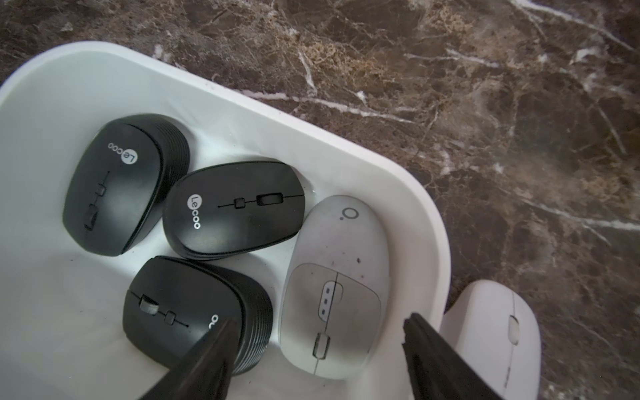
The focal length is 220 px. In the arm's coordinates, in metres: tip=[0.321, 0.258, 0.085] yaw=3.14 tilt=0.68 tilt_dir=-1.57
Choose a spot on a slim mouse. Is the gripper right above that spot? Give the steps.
Slim mouse: pixel (336, 284)
Going straight down, the gripper lands at: (318, 309)
Error right in the image ≈ 0.010 m
Error up in the image ≈ 0.014 m
Image right, in the arm's axes = (cos(yaw), sin(yaw)) = (cos(3.14), sin(3.14)) = (-1.000, 0.002)
Image up, in the arm's axes = (-sin(yaw), cos(yaw)) = (-0.002, -1.000)
Move = error right * image right + error up * image up = 0.010 * (-1.000, 0.002) + 0.014 * (-0.002, -1.000) = (-0.010, -0.014) m
Target = tip + move = (0.321, 0.258) + (-0.010, -0.014) = (0.311, 0.244) m
Distance to move = sqrt((-0.010)^2 + (-0.014)^2) = 0.017 m
Lined up (within 0.02 m)? 0.017 < 0.02, so yes
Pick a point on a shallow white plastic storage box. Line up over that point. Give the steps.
Shallow white plastic storage box: pixel (67, 353)
Going straight down, the gripper lands at: (318, 309)
Error right in the image ≈ -0.144 m
Error up in the image ≈ -0.024 m
Image right, in the arm's axes = (cos(yaw), sin(yaw)) = (cos(3.14), sin(3.14)) = (-1.000, 0.002)
Image up, in the arm's axes = (-sin(yaw), cos(yaw)) = (-0.002, -1.000)
Move = error right * image right + error up * image up = -0.144 * (-1.000, 0.002) + (-0.024) * (-0.002, -1.000) = (0.144, 0.024) m
Target = tip + move = (0.321, 0.258) + (0.144, 0.024) = (0.465, 0.282) m
Distance to move = sqrt(0.144^2 + 0.024^2) = 0.146 m
Lined up before moving (within 0.02 m)? 0.146 >= 0.02, so no
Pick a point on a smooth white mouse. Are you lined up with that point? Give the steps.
Smooth white mouse: pixel (490, 329)
Going straight down, the gripper lands at: (318, 309)
Error right in the image ≈ 0.105 m
Error up in the image ≈ -0.013 m
Image right, in the arm's axes = (cos(yaw), sin(yaw)) = (cos(3.14), sin(3.14)) = (-1.000, 0.002)
Image up, in the arm's axes = (-sin(yaw), cos(yaw)) = (-0.002, -1.000)
Move = error right * image right + error up * image up = 0.105 * (-1.000, 0.002) + (-0.013) * (-0.002, -1.000) = (-0.105, 0.013) m
Target = tip + move = (0.321, 0.258) + (-0.105, 0.013) = (0.216, 0.271) m
Distance to move = sqrt((-0.105)^2 + 0.013^2) = 0.106 m
Lined up (within 0.02 m)? 0.106 >= 0.02, so no
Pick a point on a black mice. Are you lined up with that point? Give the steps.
Black mice: pixel (134, 161)
Going straight down, the gripper lands at: (318, 309)
Error right in the image ≈ -0.120 m
Error up in the image ≈ 0.083 m
Image right, in the arm's axes = (cos(yaw), sin(yaw)) = (cos(3.14), sin(3.14)) = (-1.000, 0.002)
Image up, in the arm's axes = (-sin(yaw), cos(yaw)) = (-0.002, -1.000)
Move = error right * image right + error up * image up = -0.120 * (-1.000, 0.002) + 0.083 * (-0.002, -1.000) = (0.120, -0.083) m
Target = tip + move = (0.321, 0.258) + (0.120, -0.083) = (0.441, 0.175) m
Distance to move = sqrt(0.120^2 + (-0.083)^2) = 0.146 m
Lined up (within 0.02 m)? 0.146 >= 0.02, so no
